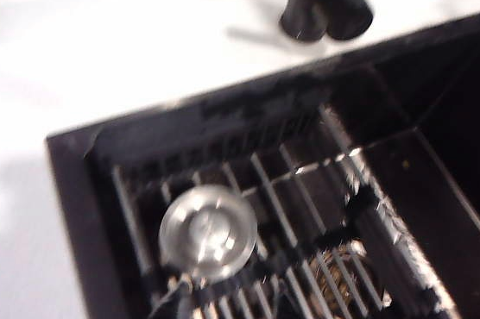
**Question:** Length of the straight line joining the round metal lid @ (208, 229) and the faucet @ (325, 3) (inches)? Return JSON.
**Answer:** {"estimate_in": 8.4}

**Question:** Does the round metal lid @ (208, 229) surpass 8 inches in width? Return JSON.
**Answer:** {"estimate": false}

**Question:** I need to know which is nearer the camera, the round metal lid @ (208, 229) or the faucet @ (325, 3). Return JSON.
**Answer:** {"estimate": "faucet"}

